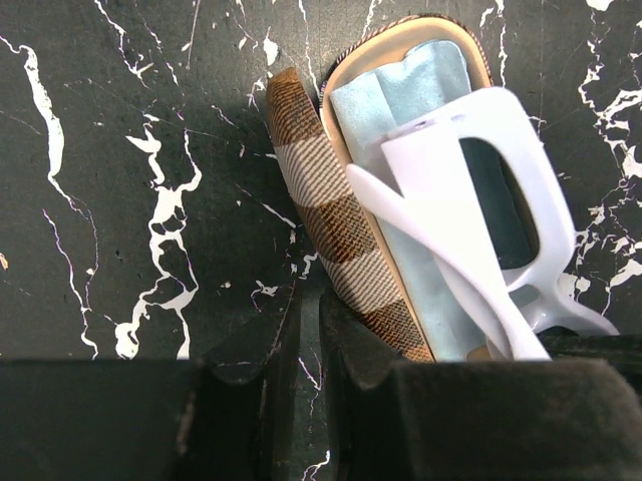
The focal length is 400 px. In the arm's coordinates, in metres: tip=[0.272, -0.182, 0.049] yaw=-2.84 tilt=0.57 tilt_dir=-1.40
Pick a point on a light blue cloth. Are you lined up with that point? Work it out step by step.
Light blue cloth: at (393, 94)
Going straight down, the gripper lands at: (304, 262)
Error right in the picture: about 0.032 m
Error up in the picture: about 0.072 m
Picture right, in the arm's axes = (cos(yaw), sin(yaw)) = (cos(-2.84), sin(-2.84)) = (-0.955, -0.297)
Picture up, in the arm's axes = (-sin(yaw), cos(yaw)) = (0.297, -0.955)
Move = error right * picture right + error up * picture up = 0.032 * (-0.955, -0.297) + 0.072 * (0.297, -0.955) = (-0.009, -0.078) m
New position = tip + move = (0.272, -0.182) + (-0.009, -0.078) = (0.263, -0.260) m
Length of the move = sqrt((-0.009)^2 + (-0.078)^2) = 0.079 m
Lined up (within 0.02 m)? 0.079 >= 0.02, so no
